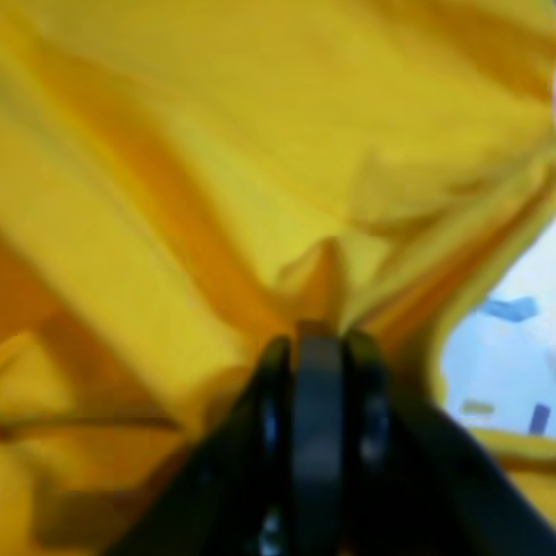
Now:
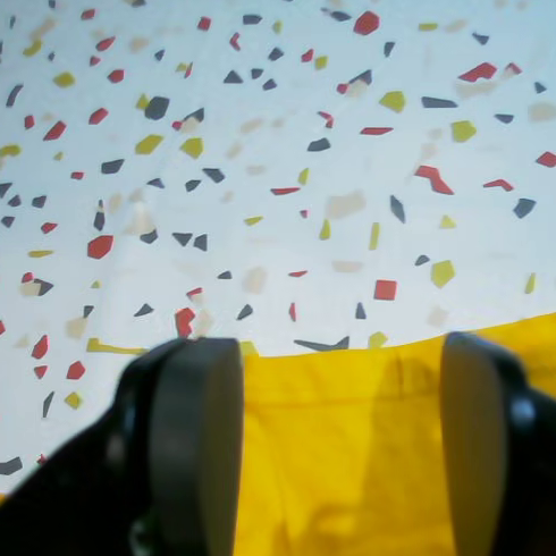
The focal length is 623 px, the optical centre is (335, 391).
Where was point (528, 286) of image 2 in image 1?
out of view
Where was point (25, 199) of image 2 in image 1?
out of view
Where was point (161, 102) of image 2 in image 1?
out of view
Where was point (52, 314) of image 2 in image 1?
out of view
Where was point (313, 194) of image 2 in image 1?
out of view
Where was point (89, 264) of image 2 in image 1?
out of view
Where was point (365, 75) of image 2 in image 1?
out of view
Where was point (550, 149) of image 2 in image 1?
out of view
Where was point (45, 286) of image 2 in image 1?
out of view
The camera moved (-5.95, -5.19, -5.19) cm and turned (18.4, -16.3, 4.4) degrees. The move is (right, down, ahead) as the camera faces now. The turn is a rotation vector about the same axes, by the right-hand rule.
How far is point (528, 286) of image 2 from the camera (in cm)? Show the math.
Match in image 1: out of view, so can't triangulate
Depth by eye ≈ 25.8 cm
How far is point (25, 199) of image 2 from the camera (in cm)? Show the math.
Match in image 1: out of view, so can't triangulate
Depth by eye ≈ 31.0 cm
